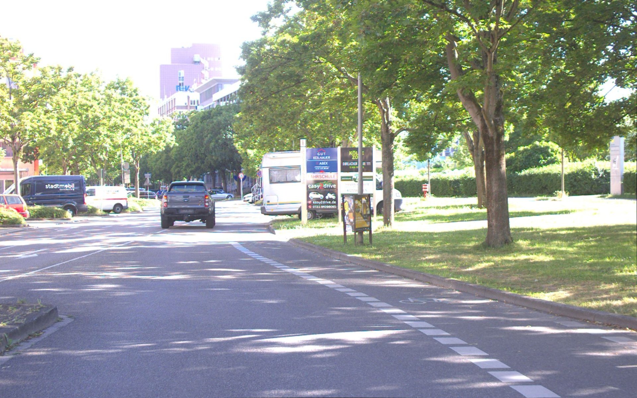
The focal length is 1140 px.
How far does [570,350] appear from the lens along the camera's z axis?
10.8 meters

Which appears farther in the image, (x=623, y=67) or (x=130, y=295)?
(x=623, y=67)

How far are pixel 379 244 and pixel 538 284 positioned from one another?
411 inches

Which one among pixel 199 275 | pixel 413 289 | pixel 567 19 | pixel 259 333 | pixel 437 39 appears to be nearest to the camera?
pixel 259 333

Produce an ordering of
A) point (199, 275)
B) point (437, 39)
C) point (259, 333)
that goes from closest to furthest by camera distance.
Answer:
1. point (259, 333)
2. point (199, 275)
3. point (437, 39)

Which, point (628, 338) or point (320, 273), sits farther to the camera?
point (320, 273)

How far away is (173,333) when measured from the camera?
38.6 ft

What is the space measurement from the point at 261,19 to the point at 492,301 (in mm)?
31034

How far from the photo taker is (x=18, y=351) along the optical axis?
10.4 meters

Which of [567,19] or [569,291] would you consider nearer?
[569,291]

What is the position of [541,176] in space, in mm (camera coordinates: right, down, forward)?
(13606, -1110, 68755)

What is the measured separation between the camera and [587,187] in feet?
211

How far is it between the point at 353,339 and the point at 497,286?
237 inches

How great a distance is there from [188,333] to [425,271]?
27.7 feet

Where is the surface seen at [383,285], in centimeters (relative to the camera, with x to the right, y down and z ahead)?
(107, 142, 1802)

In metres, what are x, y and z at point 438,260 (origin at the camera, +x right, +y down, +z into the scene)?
(2.39, 1.28, 22.27)

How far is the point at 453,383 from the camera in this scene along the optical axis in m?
8.89

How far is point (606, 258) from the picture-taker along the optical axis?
21470 millimetres

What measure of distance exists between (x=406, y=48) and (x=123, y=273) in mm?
7882

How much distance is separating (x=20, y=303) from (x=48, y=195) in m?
50.2

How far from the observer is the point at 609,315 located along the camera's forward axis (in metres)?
13.1

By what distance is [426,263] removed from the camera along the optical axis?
21.7 metres

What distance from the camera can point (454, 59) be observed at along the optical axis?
1008 inches
